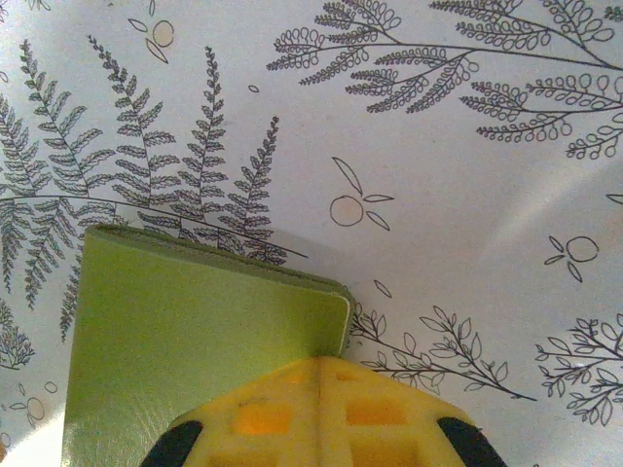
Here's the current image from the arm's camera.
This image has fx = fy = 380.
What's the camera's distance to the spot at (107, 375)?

The depth is 10.3 centimeters.

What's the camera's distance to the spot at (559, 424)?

The depth is 8.5 centimeters.

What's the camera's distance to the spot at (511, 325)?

The depth is 8.6 centimeters.

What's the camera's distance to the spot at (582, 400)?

The depth is 8.3 centimeters.

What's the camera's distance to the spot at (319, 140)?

The depth is 9.6 centimeters.

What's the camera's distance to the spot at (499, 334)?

The depth is 8.7 centimeters.

